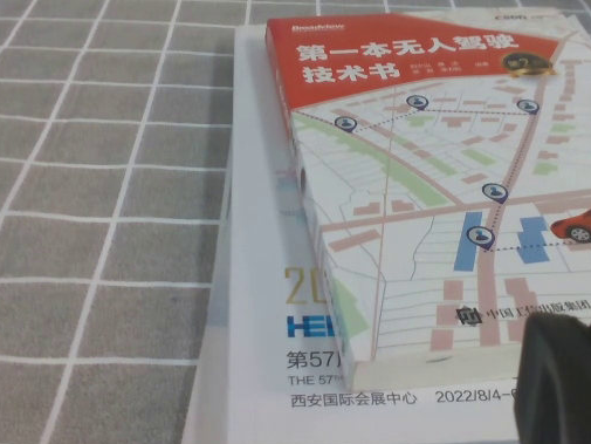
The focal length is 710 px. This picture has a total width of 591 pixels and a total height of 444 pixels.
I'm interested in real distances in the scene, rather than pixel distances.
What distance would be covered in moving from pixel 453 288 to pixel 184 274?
0.386ft

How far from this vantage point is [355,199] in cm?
28.9

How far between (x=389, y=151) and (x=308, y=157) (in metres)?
0.036

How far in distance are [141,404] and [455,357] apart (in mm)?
113

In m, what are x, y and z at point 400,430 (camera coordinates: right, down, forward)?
(0.034, 0.068, 0.232)

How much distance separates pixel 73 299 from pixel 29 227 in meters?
0.053

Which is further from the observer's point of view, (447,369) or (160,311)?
(160,311)

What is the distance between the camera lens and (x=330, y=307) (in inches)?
10.28

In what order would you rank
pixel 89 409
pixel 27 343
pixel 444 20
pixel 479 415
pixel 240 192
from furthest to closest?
1. pixel 444 20
2. pixel 240 192
3. pixel 27 343
4. pixel 89 409
5. pixel 479 415

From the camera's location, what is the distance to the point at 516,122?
328 mm

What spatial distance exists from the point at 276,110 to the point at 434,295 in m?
0.160

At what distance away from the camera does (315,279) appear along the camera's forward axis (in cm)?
28.0

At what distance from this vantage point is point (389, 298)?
250 mm

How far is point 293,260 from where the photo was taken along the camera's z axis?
288 mm

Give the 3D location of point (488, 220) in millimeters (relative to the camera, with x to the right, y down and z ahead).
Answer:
(76, 0, 278)

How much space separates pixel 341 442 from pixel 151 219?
0.151m

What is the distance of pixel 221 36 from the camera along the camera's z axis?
0.470 meters

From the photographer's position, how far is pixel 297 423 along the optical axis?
23.4 cm

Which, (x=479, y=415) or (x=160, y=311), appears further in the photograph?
(x=160, y=311)

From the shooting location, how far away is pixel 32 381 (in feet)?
0.872

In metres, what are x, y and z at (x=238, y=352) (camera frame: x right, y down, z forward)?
(-0.021, 0.047, 0.255)

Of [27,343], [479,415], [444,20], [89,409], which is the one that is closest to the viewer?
[479,415]

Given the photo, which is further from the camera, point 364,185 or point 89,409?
point 364,185
